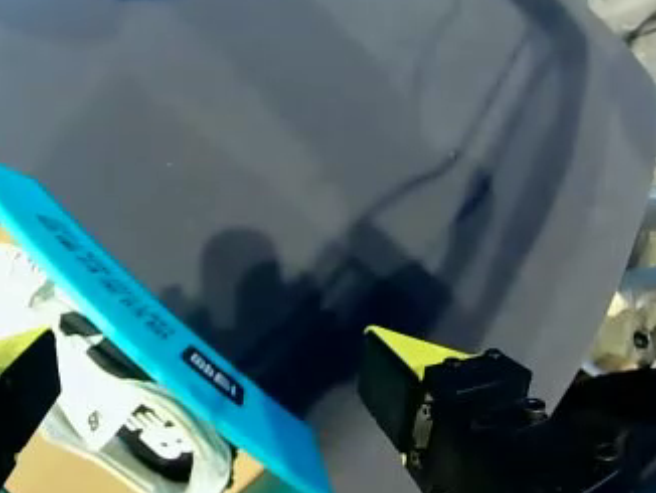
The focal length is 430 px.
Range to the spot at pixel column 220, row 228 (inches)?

It's roughly 14.6 in from the lens.

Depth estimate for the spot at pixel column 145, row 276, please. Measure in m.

The depth is 0.358 m.

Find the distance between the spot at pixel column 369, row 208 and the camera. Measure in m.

Maybe 0.395 m.

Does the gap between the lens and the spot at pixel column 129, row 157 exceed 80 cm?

No

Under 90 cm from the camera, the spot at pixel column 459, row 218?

Yes

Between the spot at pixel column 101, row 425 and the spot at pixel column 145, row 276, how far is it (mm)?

Approximately 151 mm.

